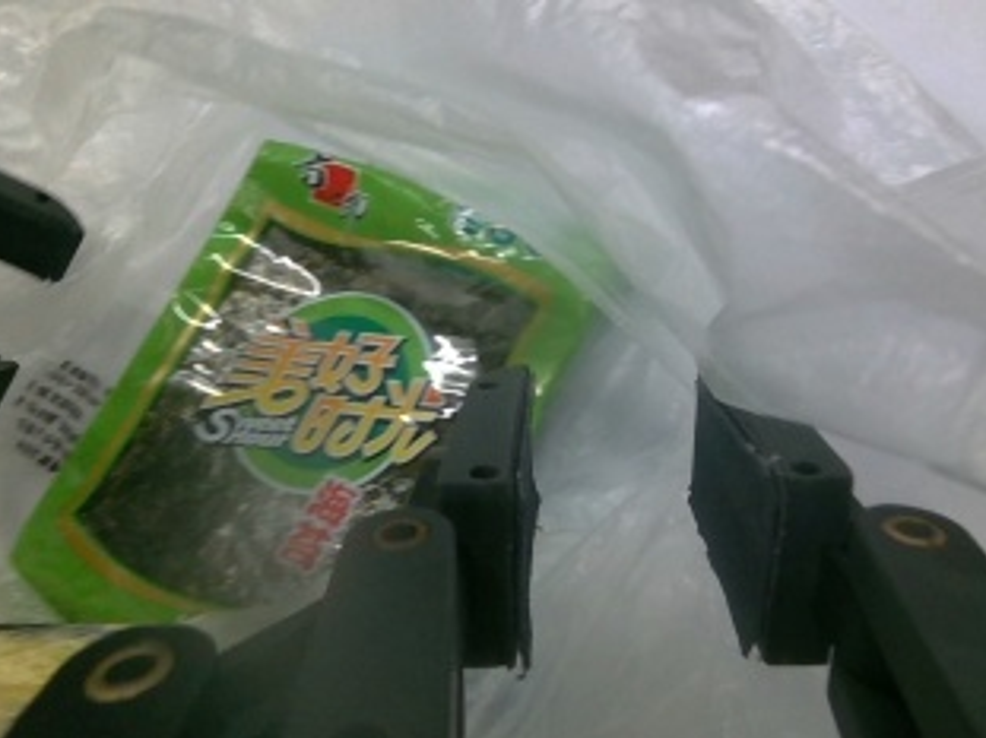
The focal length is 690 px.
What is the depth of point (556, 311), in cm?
15.7
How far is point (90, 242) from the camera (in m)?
0.213
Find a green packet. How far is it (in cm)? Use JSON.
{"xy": [359, 292], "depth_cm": 17.1}
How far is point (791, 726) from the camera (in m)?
0.143
